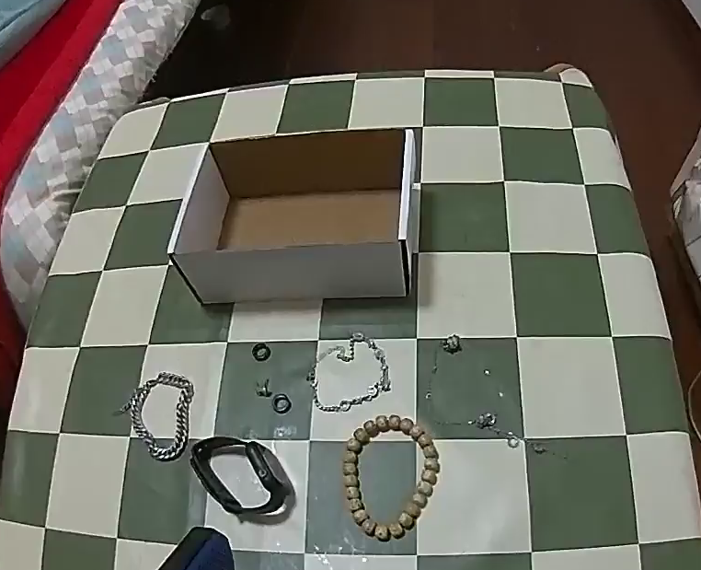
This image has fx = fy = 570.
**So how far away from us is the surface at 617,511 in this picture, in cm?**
32.7

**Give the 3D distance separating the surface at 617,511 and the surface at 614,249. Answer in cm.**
22.3

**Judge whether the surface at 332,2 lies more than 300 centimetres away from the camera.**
Nope.

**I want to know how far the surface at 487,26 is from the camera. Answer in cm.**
142.0

